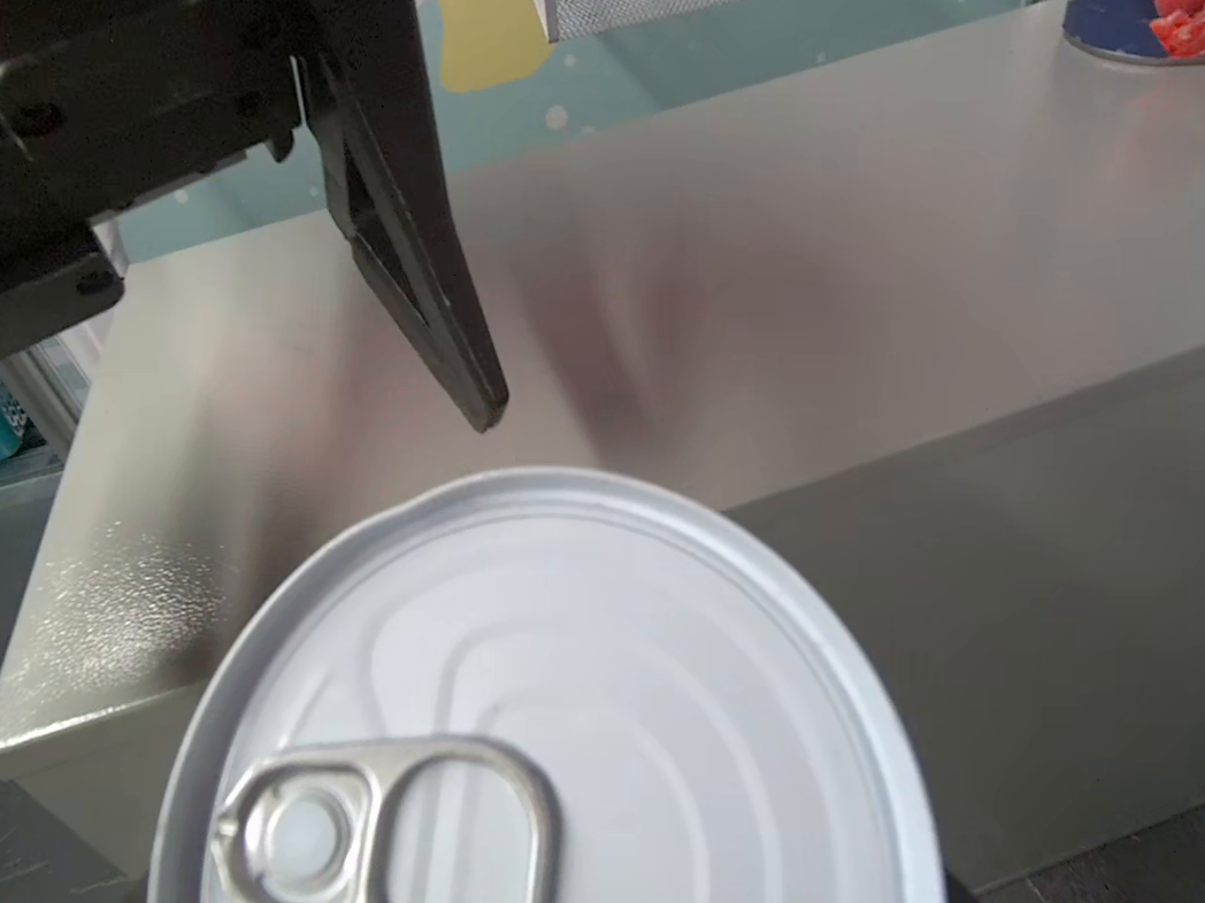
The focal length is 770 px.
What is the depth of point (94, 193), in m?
0.159
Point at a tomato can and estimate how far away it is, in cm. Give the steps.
Location: (552, 889)
Opposite edges: (163, 807), (928, 807)
Size in the image = 928 - 163 = 765 px
Physical size: about 7.4 cm
Depth = focal length * physical size / size in the image = 770 * 7.4 / 765 = 7.4 cm
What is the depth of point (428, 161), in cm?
14.1
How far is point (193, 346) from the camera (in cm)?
26.1
